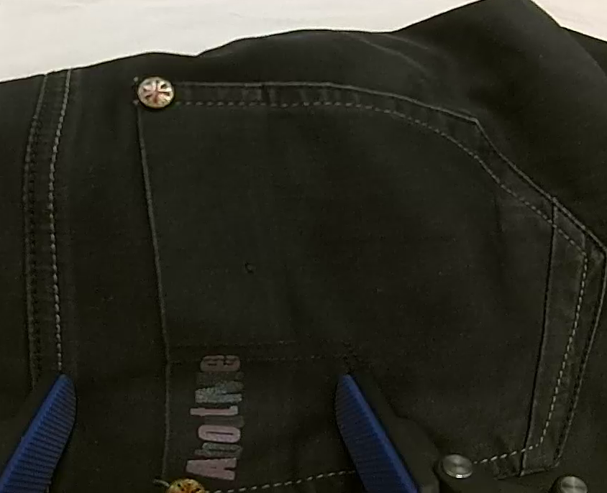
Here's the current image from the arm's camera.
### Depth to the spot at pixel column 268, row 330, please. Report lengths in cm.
It's about 11.9 cm away.

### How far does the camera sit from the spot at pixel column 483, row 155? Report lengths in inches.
I'd estimate 6.0 in.

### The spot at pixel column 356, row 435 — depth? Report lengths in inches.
About 4.0 in.

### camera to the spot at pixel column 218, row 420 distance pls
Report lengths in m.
Estimated at 0.108 m.

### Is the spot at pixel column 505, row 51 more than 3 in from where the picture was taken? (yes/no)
Yes.

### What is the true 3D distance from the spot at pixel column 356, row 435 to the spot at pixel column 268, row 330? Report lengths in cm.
Roughly 3.7 cm in a straight line.

